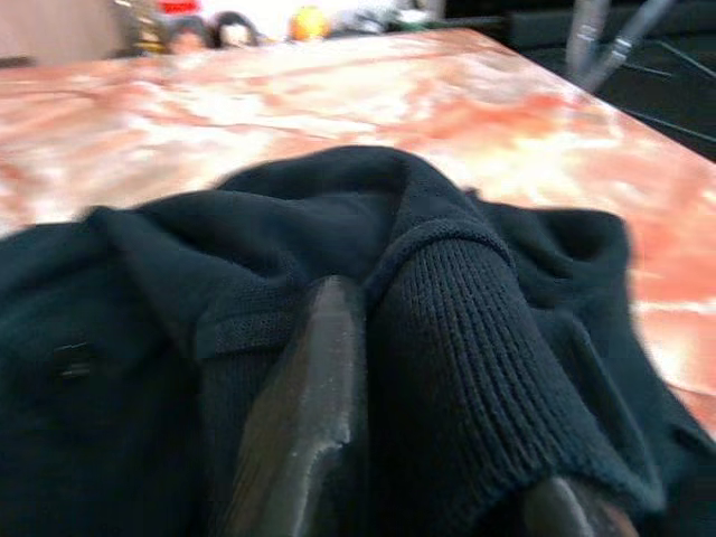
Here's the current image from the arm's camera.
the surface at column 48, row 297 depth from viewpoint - 121 millimetres
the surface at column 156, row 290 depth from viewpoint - 109 millimetres
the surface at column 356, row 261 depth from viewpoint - 114 millimetres
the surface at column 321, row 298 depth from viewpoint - 81 millimetres
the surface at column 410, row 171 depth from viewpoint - 137 millimetres
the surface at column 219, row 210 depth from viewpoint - 127 millimetres
